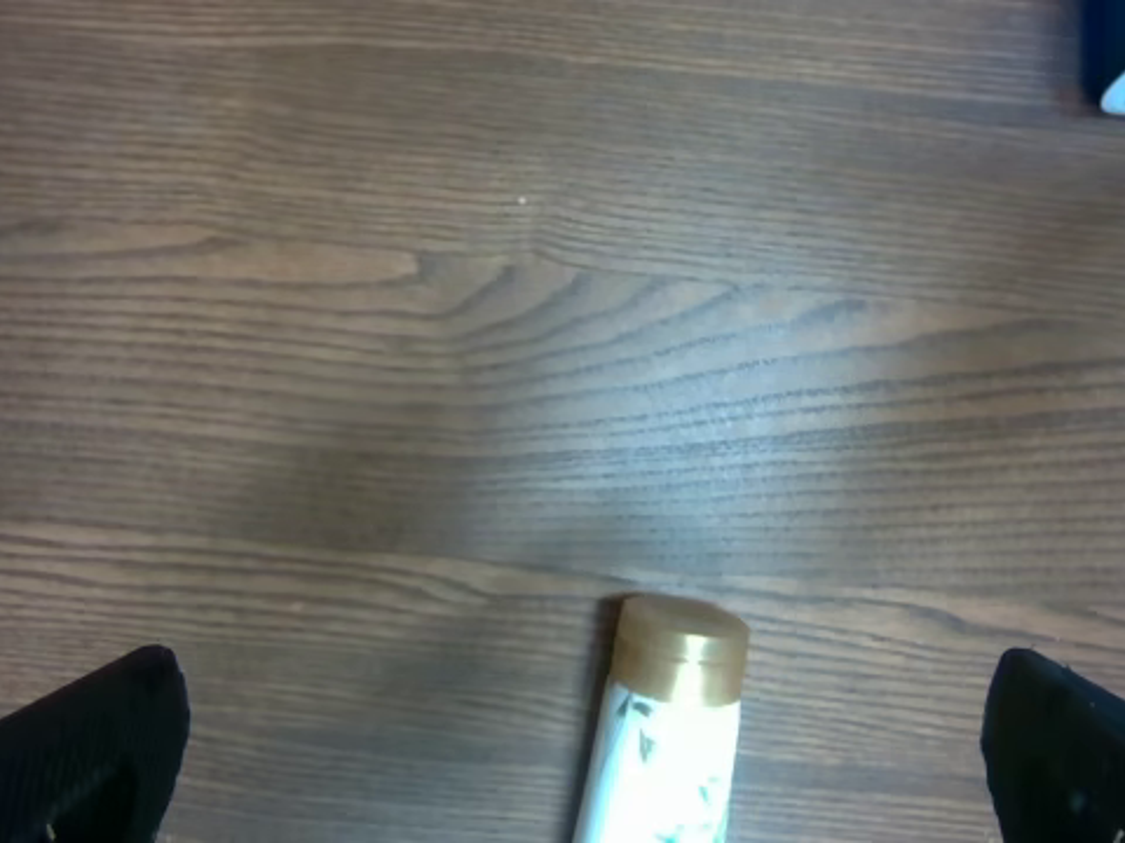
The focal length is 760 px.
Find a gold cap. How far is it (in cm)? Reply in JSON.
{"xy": [678, 640], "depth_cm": 26.0}
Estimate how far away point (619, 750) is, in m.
0.264
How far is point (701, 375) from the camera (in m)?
0.312
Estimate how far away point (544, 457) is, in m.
0.308
